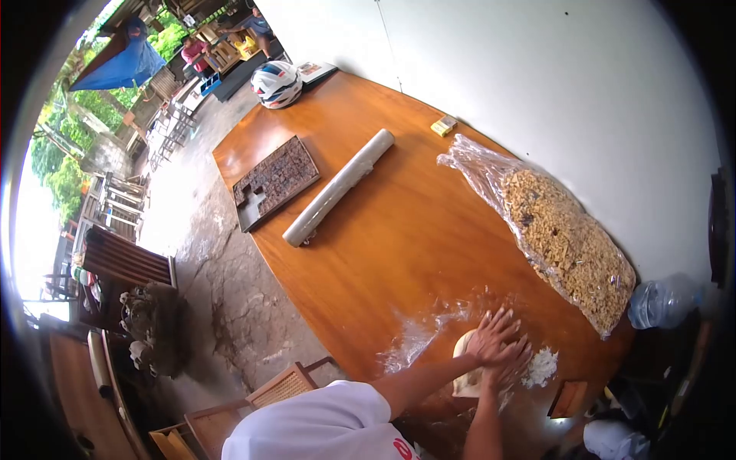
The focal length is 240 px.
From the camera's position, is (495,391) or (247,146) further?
(247,146)

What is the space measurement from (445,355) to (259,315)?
1.608m

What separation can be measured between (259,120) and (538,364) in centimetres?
172.0

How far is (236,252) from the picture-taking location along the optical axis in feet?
6.459

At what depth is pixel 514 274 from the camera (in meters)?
0.585

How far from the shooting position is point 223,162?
3.894 ft

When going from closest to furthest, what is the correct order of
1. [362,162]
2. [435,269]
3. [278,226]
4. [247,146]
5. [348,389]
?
[348,389], [435,269], [362,162], [278,226], [247,146]

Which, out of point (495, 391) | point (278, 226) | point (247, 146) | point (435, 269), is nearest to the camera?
point (495, 391)

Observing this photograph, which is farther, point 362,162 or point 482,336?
point 362,162

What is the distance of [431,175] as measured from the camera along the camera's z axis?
2.487 ft

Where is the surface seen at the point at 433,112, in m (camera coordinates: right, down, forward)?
(0.269, -0.471, 0.854)

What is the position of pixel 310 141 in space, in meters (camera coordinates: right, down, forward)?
(-0.259, -0.397, 1.005)

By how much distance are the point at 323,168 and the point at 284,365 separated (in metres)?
1.397

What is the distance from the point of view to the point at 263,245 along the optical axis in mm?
876

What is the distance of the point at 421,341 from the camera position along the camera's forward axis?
597 mm

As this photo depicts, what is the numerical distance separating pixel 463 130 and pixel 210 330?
8.194 feet

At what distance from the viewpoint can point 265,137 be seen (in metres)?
1.122

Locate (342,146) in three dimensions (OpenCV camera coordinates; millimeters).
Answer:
(-101, -338, 929)

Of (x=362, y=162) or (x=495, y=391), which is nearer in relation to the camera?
(x=495, y=391)

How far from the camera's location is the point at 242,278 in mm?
1867

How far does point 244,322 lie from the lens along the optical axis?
1.694 m

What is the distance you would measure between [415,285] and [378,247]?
6.58 inches

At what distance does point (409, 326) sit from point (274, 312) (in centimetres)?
136.9
